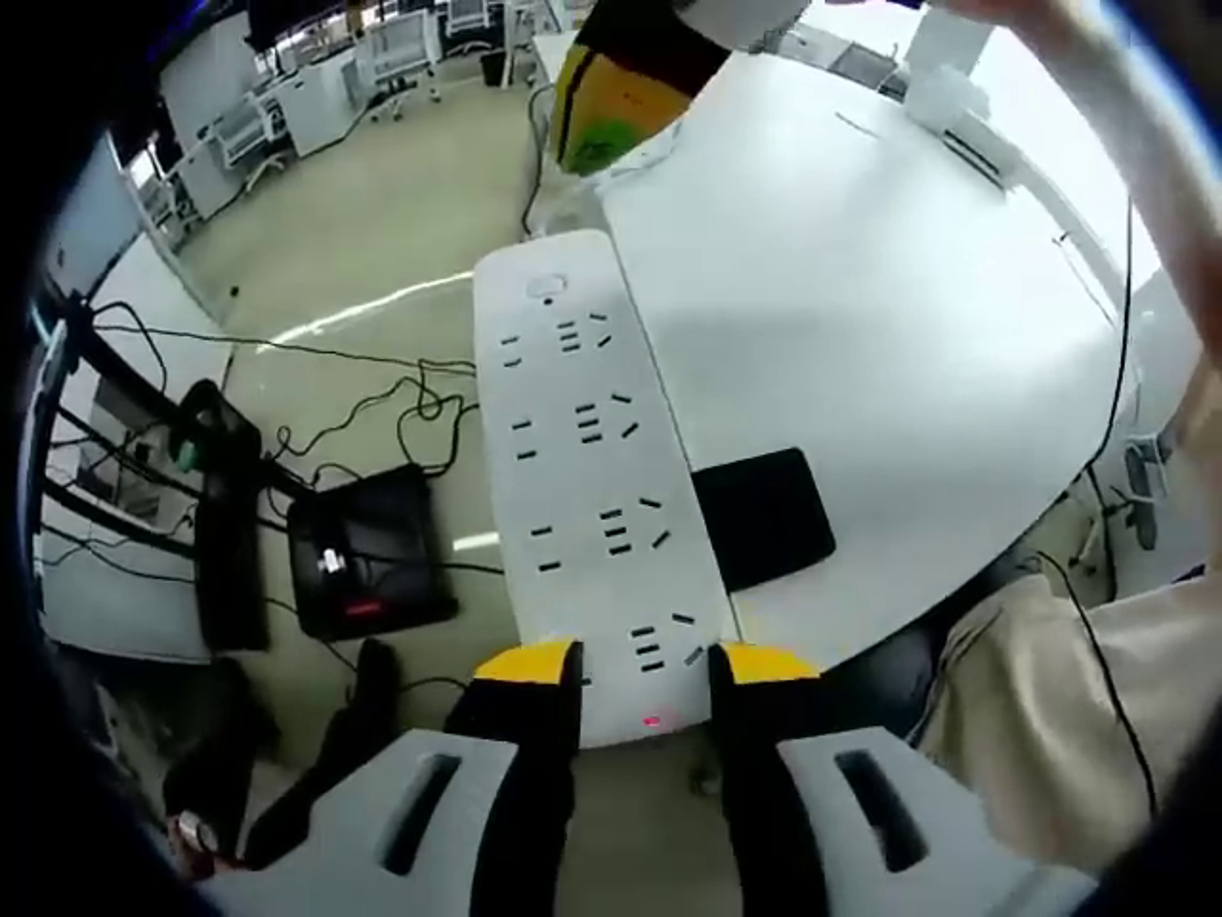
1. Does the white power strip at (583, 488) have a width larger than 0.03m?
Yep
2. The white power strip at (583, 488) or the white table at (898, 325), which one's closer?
white power strip
